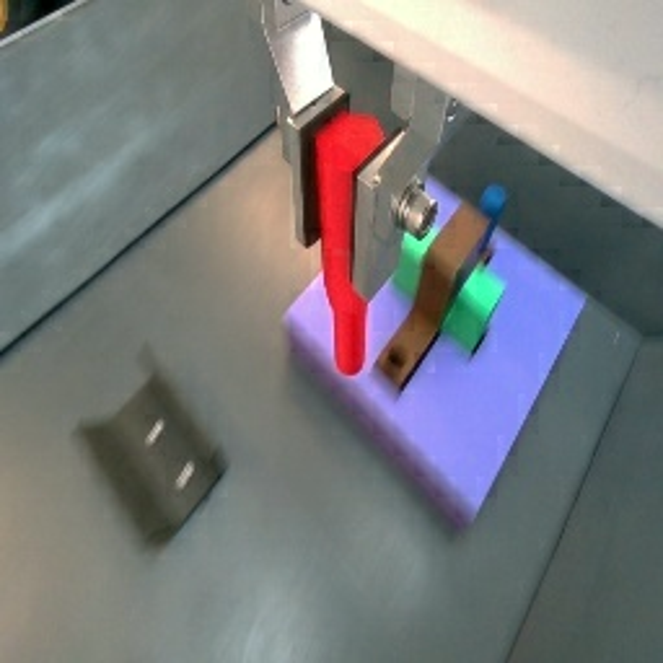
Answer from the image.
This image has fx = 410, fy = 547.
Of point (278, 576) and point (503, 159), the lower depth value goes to point (278, 576).
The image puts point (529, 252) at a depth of 52.8 cm.
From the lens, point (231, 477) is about 40.5 cm away.
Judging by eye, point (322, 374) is 43.5 cm from the camera.
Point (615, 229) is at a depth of 44.8 cm.
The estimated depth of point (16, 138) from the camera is 45.9 cm.
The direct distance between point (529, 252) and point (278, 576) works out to 42.8 cm.
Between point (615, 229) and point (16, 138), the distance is 68.3 cm.
